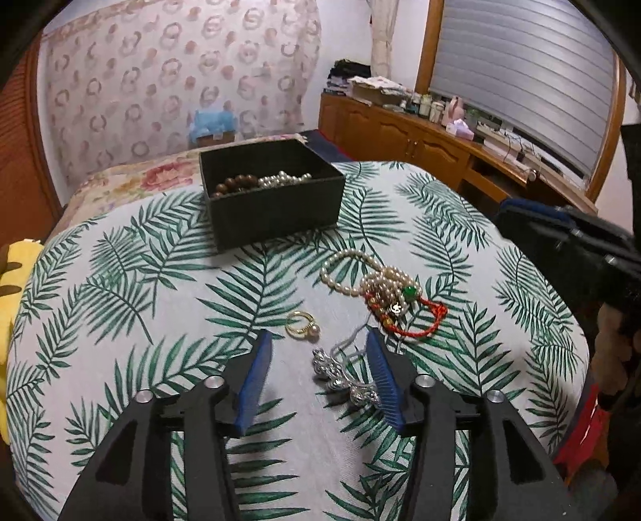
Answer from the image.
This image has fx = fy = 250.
Query: What depth would a depth sensor at the camera report for the surface at column 494, row 295 in millimeters? Reply in plain English.
Result: Maybe 214 millimeters.
Query: Of the surface at column 262, row 234 and the surface at column 312, row 124, which is a longer way from the camera? Reply in plain English.
Result: The surface at column 312, row 124 is more distant.
Query: The surface at column 402, row 197 — depth in millimeters? Reply in plain English.
Result: Depth: 323 millimeters.
